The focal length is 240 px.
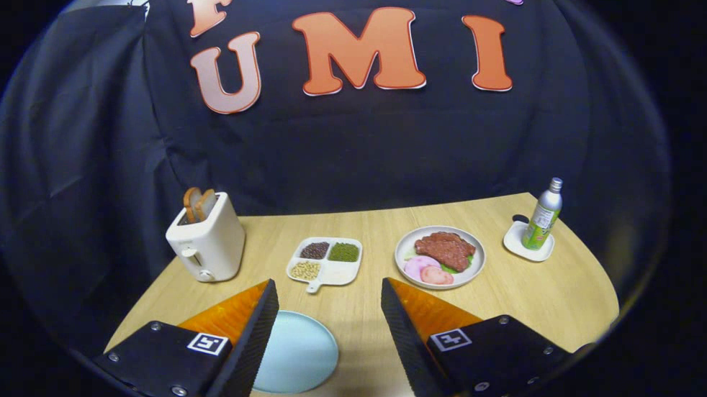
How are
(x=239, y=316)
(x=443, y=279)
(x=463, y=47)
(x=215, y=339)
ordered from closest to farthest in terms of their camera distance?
(x=215, y=339)
(x=239, y=316)
(x=443, y=279)
(x=463, y=47)

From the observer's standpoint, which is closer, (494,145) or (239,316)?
(239,316)

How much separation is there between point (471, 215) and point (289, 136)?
0.65m

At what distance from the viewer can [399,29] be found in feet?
1.66

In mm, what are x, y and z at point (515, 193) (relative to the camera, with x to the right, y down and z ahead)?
(623, -11, 752)

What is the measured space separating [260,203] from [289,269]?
0.47m

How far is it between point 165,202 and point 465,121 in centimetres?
121.9

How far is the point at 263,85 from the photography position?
630 mm

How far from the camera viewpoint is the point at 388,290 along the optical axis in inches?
5.59

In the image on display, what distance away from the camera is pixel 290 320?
14.55 inches

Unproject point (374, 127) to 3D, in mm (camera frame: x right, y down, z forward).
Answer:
(69, -247, 690)

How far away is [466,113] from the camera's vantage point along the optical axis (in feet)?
2.09

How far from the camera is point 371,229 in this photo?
0.67 m

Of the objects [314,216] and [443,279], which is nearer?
[443,279]

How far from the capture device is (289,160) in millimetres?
774

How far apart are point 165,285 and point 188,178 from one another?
0.59m

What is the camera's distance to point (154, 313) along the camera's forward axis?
342 mm
